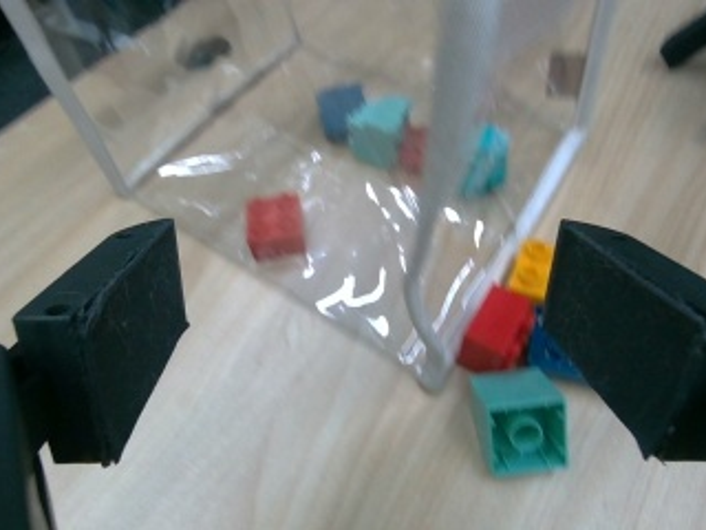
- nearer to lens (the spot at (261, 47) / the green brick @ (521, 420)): the green brick @ (521, 420)
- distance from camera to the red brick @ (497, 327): 8.3 inches
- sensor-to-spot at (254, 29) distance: 14.7 inches
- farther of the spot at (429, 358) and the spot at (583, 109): the spot at (583, 109)
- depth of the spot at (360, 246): 11.1 inches
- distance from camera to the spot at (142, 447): 8.9 inches
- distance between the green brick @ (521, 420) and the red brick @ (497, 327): 1.5 inches
